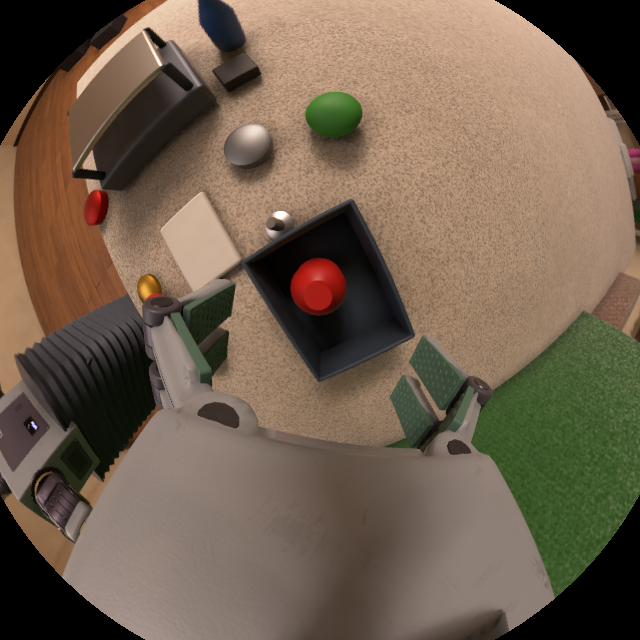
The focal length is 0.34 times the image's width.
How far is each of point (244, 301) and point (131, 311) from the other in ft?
2.14

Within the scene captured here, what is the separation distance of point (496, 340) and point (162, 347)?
19.53 inches

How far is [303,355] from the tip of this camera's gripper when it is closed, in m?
0.14

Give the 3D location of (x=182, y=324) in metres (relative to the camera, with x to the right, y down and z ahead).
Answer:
(-0.044, 0.001, 0.060)

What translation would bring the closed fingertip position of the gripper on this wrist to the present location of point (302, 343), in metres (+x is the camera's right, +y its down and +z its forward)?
(-0.024, 0.014, 0.153)

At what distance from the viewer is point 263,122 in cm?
22.0

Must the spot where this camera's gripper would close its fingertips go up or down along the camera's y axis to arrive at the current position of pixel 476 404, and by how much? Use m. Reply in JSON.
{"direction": "down", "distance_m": 0.019}

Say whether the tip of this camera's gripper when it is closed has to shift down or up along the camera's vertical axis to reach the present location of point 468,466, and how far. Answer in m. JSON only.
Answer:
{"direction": "down", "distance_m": 0.016}

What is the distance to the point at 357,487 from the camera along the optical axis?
0.090 feet

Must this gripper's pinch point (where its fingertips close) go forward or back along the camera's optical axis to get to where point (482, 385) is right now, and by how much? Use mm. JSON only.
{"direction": "back", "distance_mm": 51}

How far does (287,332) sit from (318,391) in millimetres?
172

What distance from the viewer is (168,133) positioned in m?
0.20

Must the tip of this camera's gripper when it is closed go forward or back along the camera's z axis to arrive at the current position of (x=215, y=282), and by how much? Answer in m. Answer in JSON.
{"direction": "back", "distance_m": 0.025}

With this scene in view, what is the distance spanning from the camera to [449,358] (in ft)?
0.32

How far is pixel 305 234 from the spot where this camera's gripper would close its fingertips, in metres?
0.20

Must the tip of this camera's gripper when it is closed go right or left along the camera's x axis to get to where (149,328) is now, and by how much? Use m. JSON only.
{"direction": "left", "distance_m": 0.061}

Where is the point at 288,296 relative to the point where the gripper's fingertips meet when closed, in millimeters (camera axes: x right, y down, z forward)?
(-46, -50, 181)

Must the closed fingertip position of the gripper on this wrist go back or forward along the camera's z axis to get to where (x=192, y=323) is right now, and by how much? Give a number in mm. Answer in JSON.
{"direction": "back", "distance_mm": 53}

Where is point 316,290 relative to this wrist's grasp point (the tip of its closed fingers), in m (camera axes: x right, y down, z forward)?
(-0.005, -0.045, 0.085)

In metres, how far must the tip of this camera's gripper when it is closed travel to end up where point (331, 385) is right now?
0.27
